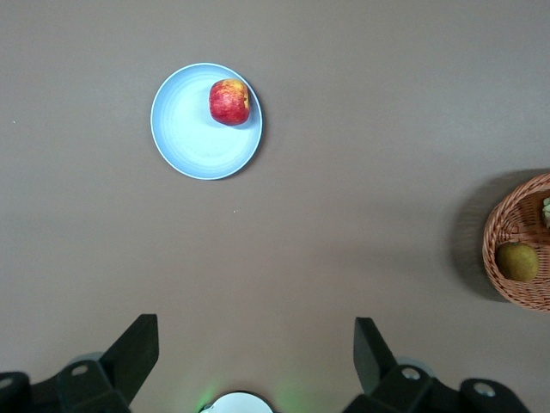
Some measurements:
Q: Would the NumPy slice img[:, img.shape[1] // 2:] include the green avocado?
A: yes
Q: Mirror this picture across its horizontal midline: is the green avocado now left or right of centre?
A: right
Q: If you spun the picture half a turn, which of the green avocado or the apple would sit lower in the frame?
A: the apple
Q: If a gripper is opened to exactly fit the apple and then used on the blue plate @ column 203, row 148, would the opening be too wide or too narrow?
A: too narrow
